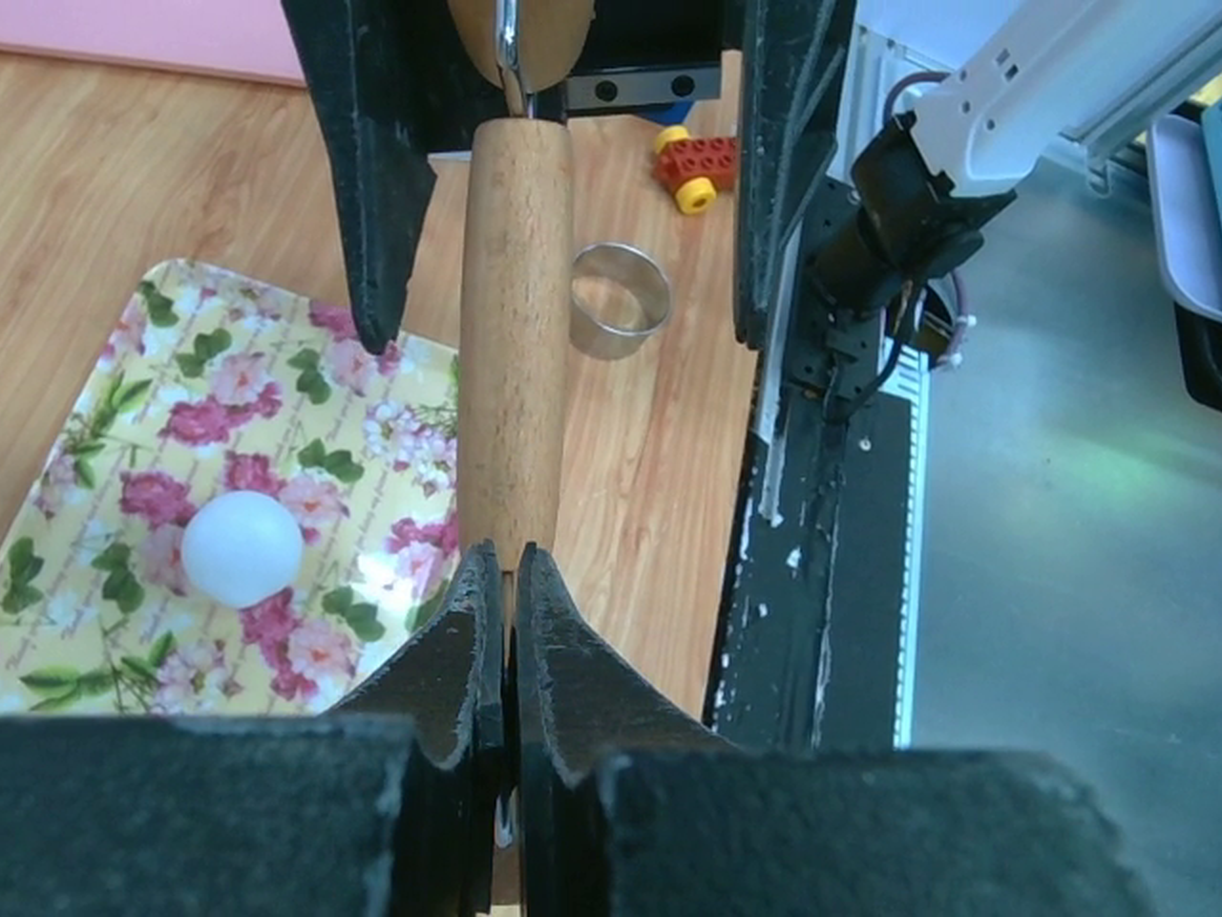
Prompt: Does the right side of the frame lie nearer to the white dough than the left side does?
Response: no

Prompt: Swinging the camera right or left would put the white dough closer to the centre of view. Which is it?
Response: left

